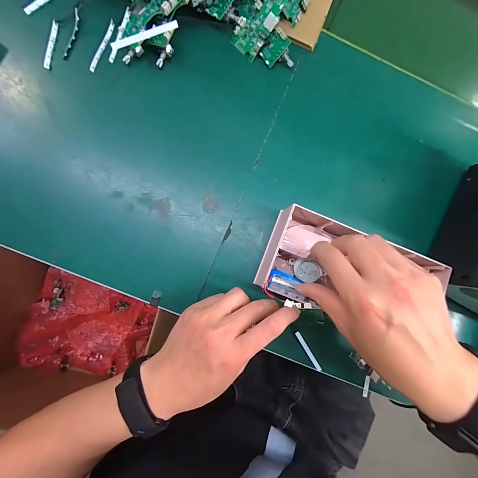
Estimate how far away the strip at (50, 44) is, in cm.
29.2
